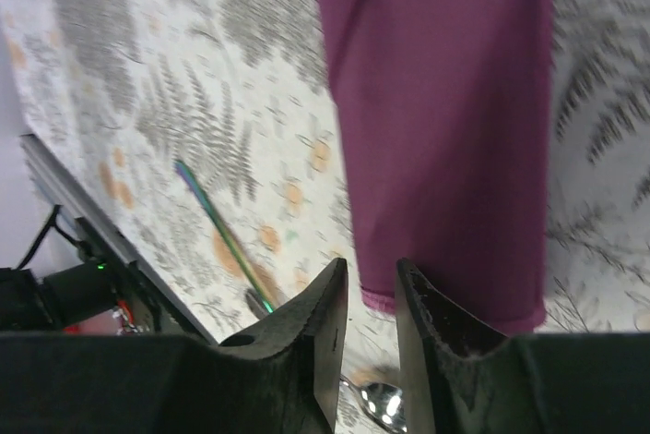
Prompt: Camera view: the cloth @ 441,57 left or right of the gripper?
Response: Right.

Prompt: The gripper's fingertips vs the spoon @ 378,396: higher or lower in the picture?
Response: Higher.

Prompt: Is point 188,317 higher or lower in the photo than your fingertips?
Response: Lower.

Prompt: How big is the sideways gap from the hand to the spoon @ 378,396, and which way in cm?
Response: Right: 0.4 centimetres.

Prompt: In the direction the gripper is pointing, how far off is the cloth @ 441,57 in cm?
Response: 4.4 centimetres.

